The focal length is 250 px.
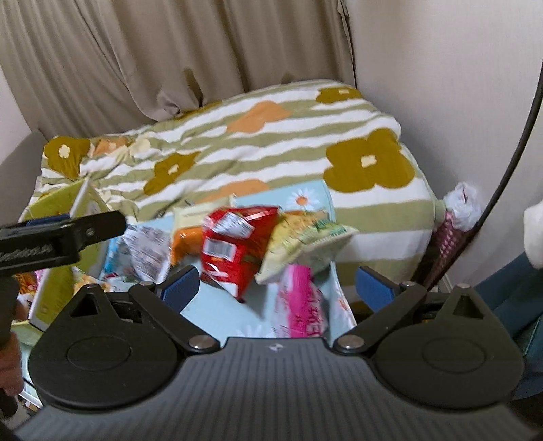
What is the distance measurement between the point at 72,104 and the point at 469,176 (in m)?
2.054

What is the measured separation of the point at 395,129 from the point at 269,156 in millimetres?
427

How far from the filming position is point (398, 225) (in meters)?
0.549

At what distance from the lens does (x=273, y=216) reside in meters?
0.277

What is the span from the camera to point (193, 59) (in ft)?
3.576

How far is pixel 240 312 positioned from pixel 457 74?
79.4cm

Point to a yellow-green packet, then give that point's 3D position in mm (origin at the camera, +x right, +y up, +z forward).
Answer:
(302,241), at (27, -32, 254)

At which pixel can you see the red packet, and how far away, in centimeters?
[234,244], 27.5 centimeters

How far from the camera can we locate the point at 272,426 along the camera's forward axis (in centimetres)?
3.3

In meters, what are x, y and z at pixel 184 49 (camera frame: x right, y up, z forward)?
(-0.463, 0.817, 1.039)

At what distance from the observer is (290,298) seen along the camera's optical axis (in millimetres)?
208

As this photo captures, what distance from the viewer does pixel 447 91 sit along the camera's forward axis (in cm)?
58.9

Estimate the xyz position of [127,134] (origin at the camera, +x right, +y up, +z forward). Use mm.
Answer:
(-894, 456, 1286)

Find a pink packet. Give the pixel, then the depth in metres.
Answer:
[299, 305], 0.203 metres

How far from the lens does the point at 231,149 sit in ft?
2.838

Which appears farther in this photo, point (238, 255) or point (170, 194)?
point (170, 194)

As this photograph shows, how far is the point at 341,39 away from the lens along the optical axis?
1107 mm

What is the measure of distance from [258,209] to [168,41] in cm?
126.1

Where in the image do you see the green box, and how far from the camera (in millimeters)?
(61, 204), 403 millimeters

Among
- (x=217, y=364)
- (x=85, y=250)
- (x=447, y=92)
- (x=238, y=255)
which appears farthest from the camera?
(x=447, y=92)

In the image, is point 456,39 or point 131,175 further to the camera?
point 131,175
